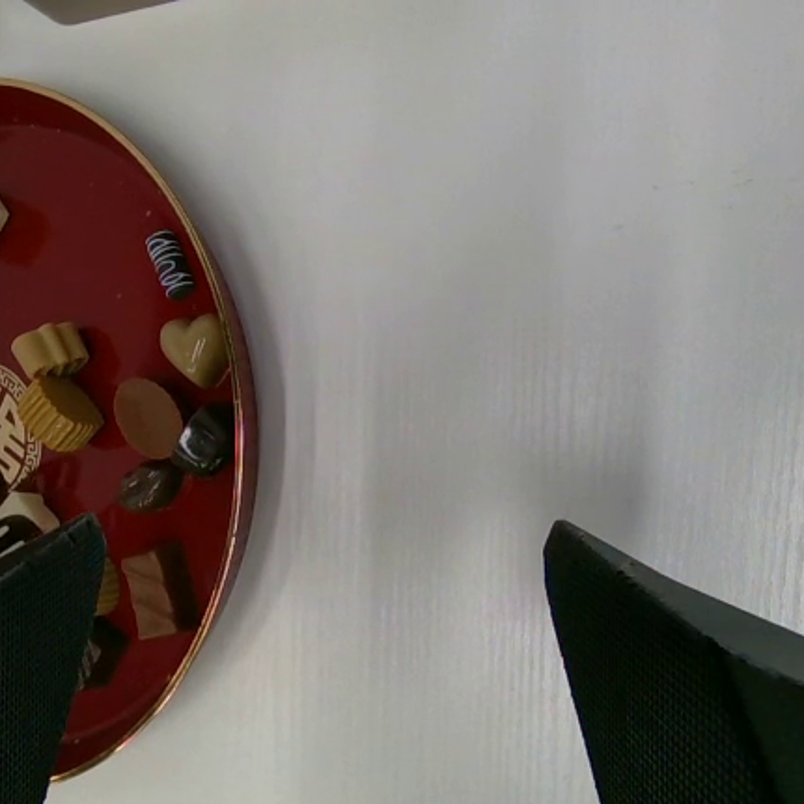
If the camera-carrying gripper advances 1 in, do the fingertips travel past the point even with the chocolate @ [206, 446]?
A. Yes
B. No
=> B.
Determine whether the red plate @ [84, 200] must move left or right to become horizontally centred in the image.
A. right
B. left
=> A.
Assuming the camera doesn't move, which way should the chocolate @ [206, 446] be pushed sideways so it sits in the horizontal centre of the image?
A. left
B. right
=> B.
